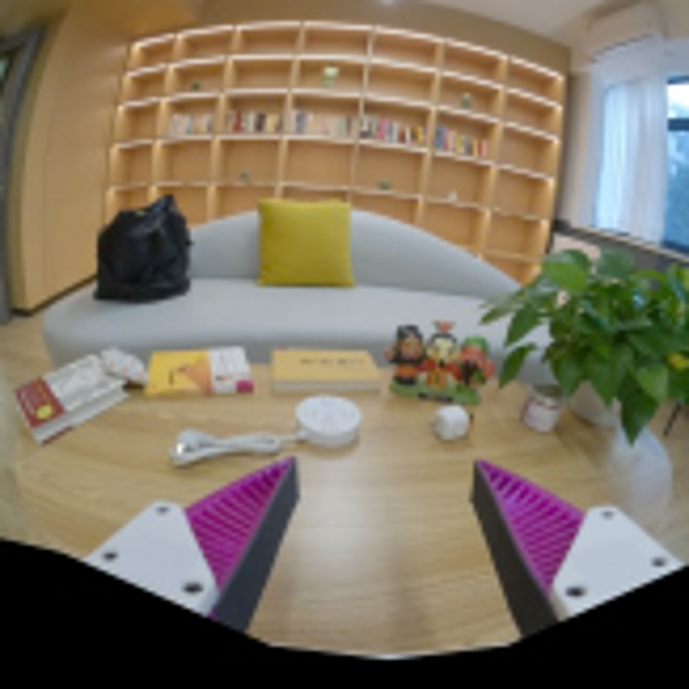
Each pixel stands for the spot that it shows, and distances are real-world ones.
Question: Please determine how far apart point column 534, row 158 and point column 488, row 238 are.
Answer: 0.91 m

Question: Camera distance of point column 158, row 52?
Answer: 2.08 m

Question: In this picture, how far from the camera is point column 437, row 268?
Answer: 1.57 m

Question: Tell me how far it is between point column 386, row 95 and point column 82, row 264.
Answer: 2.79 m

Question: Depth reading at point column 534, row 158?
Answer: 2.69 m

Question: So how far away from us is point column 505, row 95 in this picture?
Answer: 2.27 m

